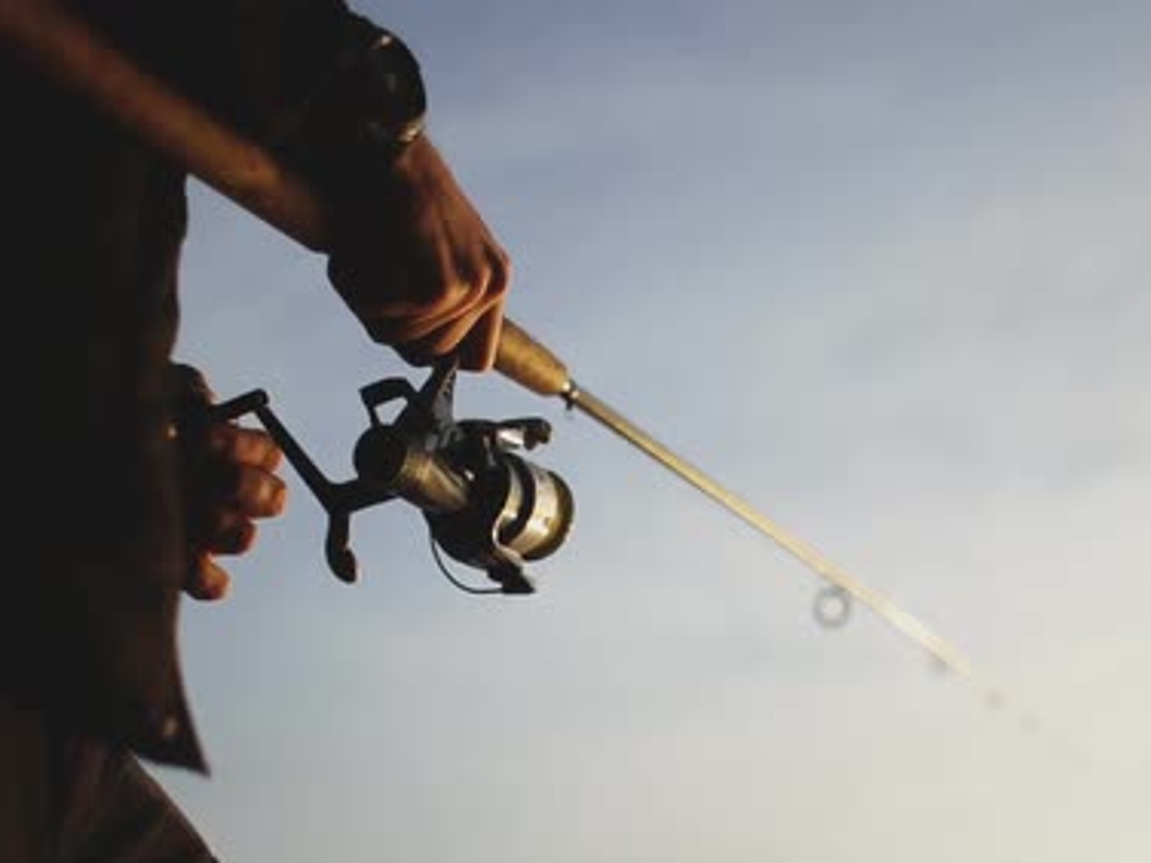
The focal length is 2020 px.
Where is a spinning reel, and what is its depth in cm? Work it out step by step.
Location: (439, 478)
Endpoints: (218, 405), (570, 527)
Apparent size = sqrt((570 - 218)^2 + (527 - 405)^2) = 373 px
Physical size ≈ 16.0 cm
Depth = focal length * physical size / apparent size = 2020 * 16.0 / 373 = 86.6 cm
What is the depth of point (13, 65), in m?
0.57
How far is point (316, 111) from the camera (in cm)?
68.0
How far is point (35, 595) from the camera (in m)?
0.54
